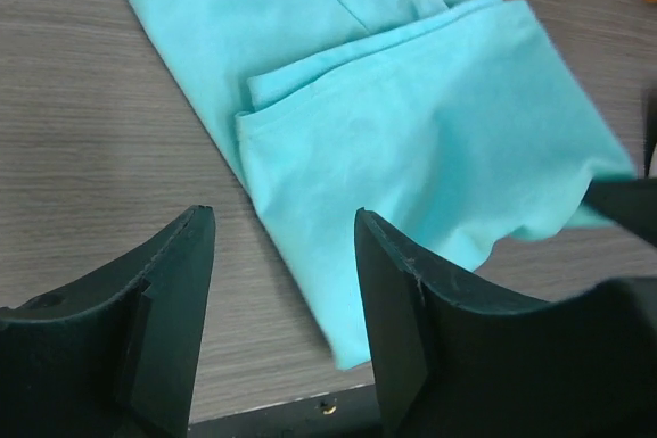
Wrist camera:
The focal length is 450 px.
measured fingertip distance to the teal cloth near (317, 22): 7.0 in
